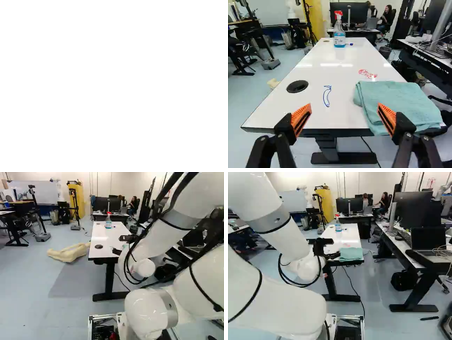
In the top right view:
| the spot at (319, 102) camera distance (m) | 0.30 |
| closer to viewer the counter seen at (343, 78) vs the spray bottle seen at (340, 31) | counter |
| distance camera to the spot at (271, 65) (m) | 2.00 |
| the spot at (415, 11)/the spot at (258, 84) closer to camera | spot at (258, 84) |
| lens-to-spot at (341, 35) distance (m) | 0.74 |
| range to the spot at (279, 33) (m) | 3.72 |
